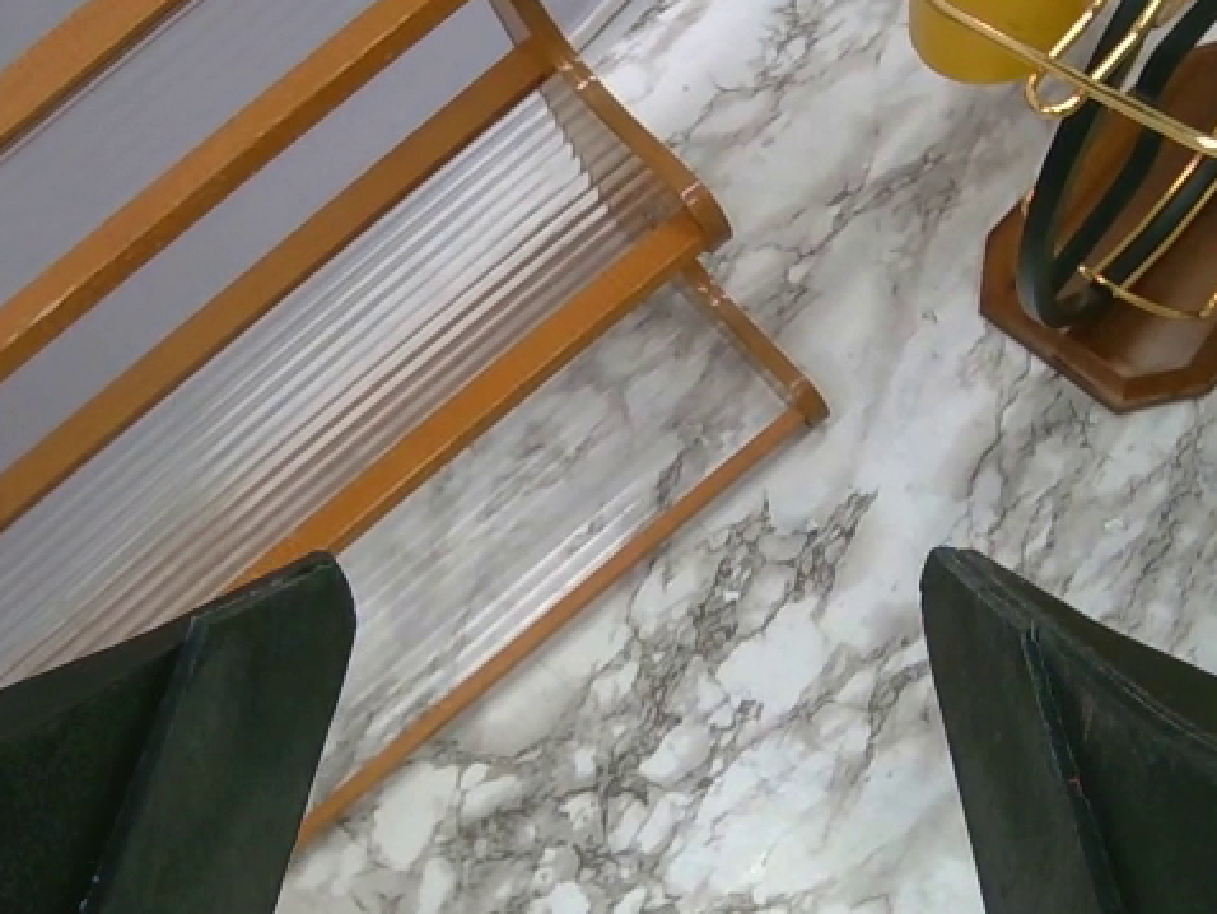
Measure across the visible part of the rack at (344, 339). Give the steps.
Real span ≈ 32.7 cm
Edges: (13, 64), (502, 671)
Span in the image = √((502 - 13)² + (671 - 64)²) = 779 px
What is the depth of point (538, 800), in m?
0.508
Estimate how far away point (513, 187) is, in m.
0.632
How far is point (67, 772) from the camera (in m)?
0.080
